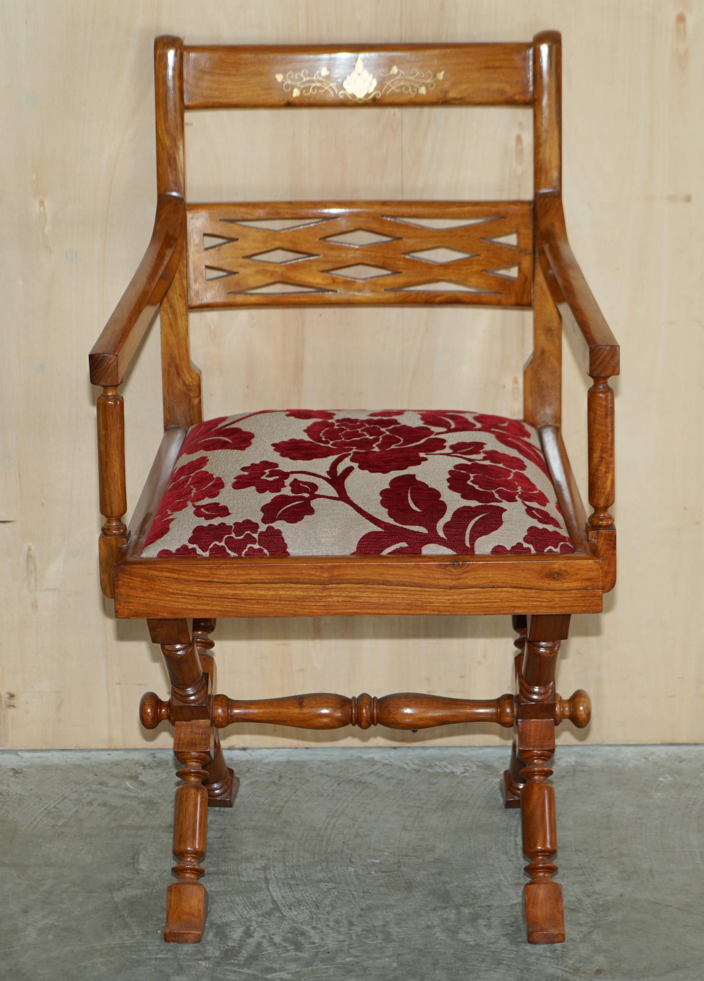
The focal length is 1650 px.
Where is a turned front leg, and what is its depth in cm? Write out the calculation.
Position in the image: (537, 778)
Endpoints: (537, 616), (540, 943)
Apparent span = √((540 - 537)² + (943 - 616)²) = 327 px
True span ≈ 38.0 cm
Depth = focal length × true span / apparent span = 1650 × 38.0 / 327 = 191.7 cm
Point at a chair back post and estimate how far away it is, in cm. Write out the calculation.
Position in the image: (544, 184)
Endpoints: (541, 425), (547, 31)
Apparent span = √((547 - 541)² + (425 - 31)²) = 394 px
True span ≈ 49.2 cm
Depth = focal length × true span / apparent span = 1650 × 49.2 / 394 = 206.0 cm
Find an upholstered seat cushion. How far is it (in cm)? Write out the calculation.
Position in the image: (357, 486)
Endpoints: (166, 489), (552, 486)
Apparent span = √((552 - 166)² + (489 - 486)²) = 386 px
True span ≈ 41.8 cm
Depth = focal length × true span / apparent span = 1650 × 41.8 / 386 = 178.7 cm
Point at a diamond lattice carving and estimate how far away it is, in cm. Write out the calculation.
Position in the image: (355, 236)
Endpoints: (190, 254), (529, 251)
Apparent span = √((529 - 190)² + (254 - 251)²) = 339 px
True span ≈ 42.7 cm
Depth = focal length × true span / apparent span = 1650 × 42.7 / 339 = 207.8 cm
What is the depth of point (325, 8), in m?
2.106
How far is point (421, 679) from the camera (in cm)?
231.1
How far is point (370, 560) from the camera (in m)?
1.725
